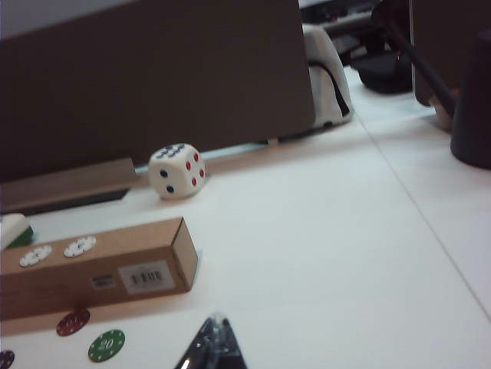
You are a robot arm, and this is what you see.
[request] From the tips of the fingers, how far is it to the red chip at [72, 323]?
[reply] 15.8 inches.
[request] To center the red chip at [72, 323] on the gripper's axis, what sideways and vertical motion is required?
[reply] Left: 8.2 inches and down: 11.0 inches.
